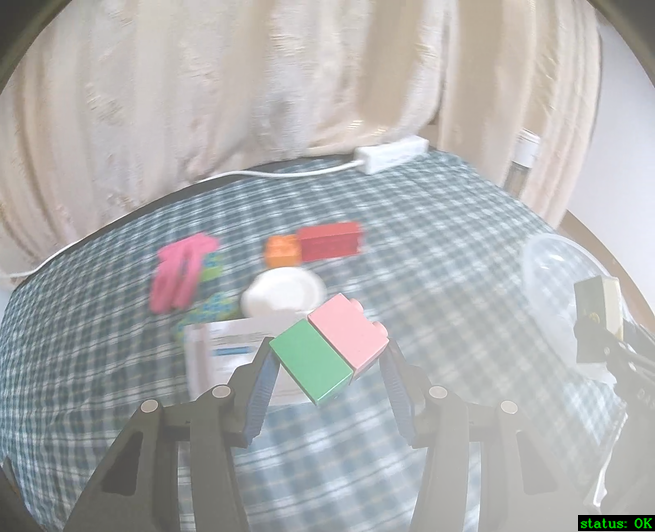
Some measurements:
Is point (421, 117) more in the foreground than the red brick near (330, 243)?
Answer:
No
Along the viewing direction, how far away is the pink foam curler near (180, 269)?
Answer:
22cm
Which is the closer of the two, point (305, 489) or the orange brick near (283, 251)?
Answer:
Point (305, 489)
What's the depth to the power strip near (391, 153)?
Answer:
40cm
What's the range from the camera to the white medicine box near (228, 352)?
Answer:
16cm
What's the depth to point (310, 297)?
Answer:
21cm
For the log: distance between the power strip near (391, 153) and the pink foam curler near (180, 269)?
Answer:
38cm
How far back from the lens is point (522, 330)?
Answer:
19cm
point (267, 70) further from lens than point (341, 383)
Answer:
Yes
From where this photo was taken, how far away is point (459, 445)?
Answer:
5cm
